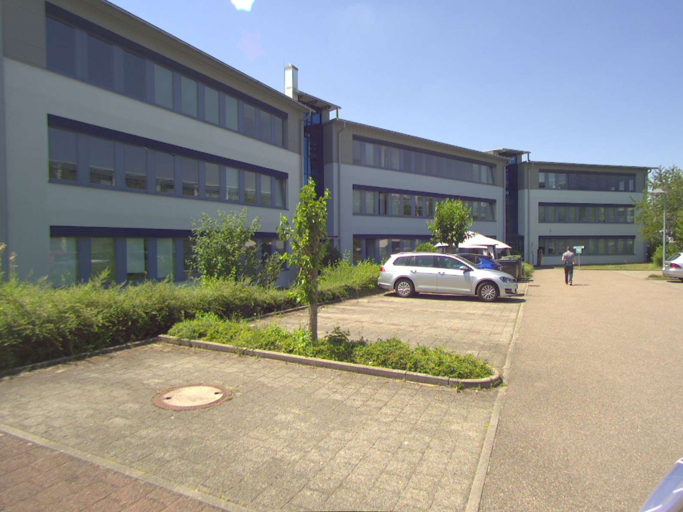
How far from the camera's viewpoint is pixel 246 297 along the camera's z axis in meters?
9.10

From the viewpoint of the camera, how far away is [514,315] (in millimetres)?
9863

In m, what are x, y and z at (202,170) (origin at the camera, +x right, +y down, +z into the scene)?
(-5.93, -3.54, 18.28)

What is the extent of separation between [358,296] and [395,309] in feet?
9.33

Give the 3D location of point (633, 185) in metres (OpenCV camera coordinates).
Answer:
(30.69, -7.14, 43.72)

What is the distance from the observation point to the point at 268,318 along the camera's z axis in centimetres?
893

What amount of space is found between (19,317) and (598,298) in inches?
555

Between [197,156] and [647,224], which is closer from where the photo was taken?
[197,156]

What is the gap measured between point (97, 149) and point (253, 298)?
9.16 m

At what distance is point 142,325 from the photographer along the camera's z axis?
6.73 meters

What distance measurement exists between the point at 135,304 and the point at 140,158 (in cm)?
1074

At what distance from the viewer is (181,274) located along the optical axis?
56.8 ft

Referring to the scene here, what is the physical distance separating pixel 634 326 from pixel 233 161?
54.5 feet

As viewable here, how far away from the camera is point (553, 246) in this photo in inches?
1740

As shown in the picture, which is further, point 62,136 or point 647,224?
point 647,224

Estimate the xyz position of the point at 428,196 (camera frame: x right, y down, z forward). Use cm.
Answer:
(698, -461, 3377)

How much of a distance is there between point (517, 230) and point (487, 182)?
7133mm

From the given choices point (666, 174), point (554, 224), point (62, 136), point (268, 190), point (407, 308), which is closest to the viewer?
point (407, 308)

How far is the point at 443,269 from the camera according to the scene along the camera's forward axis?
43.9 feet

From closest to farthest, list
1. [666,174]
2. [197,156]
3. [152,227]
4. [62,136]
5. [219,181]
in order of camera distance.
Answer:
[62,136] < [152,227] < [197,156] < [219,181] < [666,174]

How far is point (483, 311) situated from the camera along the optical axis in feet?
34.2

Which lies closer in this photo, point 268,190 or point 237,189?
point 237,189

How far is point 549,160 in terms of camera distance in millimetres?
40349
